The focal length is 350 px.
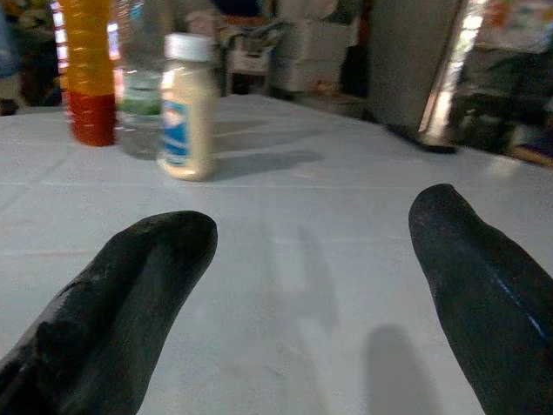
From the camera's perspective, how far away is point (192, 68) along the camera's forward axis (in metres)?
0.306

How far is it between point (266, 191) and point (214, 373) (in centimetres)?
20.5

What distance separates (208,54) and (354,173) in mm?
212

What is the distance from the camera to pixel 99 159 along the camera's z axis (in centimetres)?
36.6

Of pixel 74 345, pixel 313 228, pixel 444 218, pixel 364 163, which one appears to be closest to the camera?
pixel 74 345

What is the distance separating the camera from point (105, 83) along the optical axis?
38.2 cm

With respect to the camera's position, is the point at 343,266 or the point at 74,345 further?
the point at 343,266

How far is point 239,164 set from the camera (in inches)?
15.81

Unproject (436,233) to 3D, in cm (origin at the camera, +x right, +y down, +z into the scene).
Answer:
(3.9, 0.6, 8.7)

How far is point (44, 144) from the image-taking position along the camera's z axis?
38.9 cm

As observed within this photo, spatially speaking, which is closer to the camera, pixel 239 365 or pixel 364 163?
pixel 239 365

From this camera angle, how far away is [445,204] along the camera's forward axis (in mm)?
89

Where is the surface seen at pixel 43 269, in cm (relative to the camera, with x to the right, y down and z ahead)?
(-13.8, 3.7, 20.9)

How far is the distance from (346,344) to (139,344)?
0.142m

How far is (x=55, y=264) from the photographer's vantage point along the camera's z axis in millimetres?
213

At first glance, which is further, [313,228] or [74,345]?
[313,228]

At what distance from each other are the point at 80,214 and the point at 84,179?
0.067 metres

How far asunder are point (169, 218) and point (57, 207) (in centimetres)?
23.7

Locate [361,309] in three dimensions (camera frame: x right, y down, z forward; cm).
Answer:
(5.1, 6.1, 21.1)

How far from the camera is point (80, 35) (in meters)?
0.361

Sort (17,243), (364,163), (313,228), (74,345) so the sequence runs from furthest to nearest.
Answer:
(364,163)
(313,228)
(17,243)
(74,345)

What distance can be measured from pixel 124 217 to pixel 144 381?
219 mm

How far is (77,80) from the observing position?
14.86 inches
